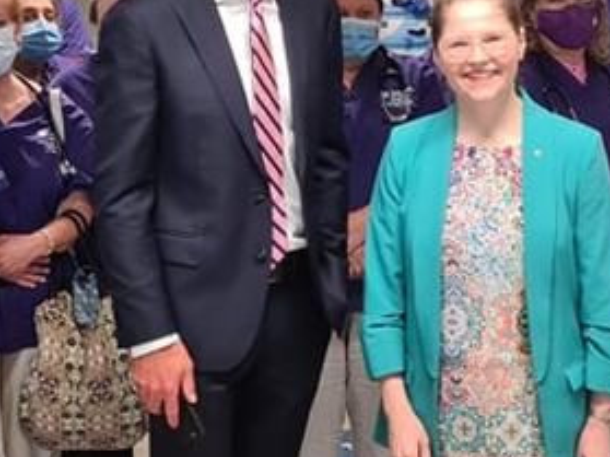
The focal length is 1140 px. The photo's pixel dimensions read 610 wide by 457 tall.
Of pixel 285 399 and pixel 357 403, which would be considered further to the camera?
pixel 357 403

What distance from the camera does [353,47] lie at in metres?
2.82

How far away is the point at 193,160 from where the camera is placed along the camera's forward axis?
6.30ft

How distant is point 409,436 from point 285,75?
2.23 ft

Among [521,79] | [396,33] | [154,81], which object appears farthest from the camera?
[396,33]

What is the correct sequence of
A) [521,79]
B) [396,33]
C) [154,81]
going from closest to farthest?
1. [154,81]
2. [521,79]
3. [396,33]

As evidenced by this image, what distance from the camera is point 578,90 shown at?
280cm

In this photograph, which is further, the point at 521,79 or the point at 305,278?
the point at 521,79

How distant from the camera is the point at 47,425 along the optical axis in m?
2.74

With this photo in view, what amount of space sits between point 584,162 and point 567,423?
1.54 feet

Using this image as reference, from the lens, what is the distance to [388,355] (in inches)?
81.1

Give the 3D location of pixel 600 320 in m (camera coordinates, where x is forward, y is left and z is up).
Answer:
(2.01, -0.52, -0.16)

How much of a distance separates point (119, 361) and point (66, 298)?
0.67 feet

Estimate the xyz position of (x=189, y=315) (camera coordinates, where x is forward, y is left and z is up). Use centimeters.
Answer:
(195, 20, -15)

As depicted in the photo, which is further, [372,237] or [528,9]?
[528,9]

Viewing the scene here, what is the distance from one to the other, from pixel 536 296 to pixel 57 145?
137 centimetres

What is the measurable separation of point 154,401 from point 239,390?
7.2 inches

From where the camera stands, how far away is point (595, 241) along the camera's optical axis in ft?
6.56

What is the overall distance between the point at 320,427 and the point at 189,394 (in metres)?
1.03

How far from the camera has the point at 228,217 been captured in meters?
1.94

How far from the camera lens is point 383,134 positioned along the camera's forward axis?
280cm

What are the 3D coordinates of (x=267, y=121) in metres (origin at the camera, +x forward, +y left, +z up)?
(1.97, 0.06, 0.19)

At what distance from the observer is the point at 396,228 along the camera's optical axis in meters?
2.07
